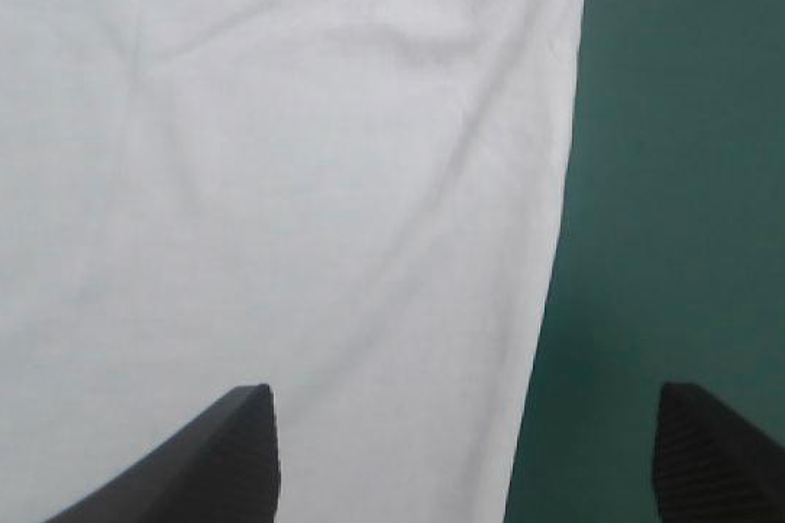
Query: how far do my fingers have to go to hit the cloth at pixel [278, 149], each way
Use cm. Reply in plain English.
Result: 6.2cm to the left, 1.8cm up and 14.0cm forward, relative to the hand.
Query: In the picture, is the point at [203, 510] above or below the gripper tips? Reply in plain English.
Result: The point at [203, 510] appears below the gripper tips in the picture.
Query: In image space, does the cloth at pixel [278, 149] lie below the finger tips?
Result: No.
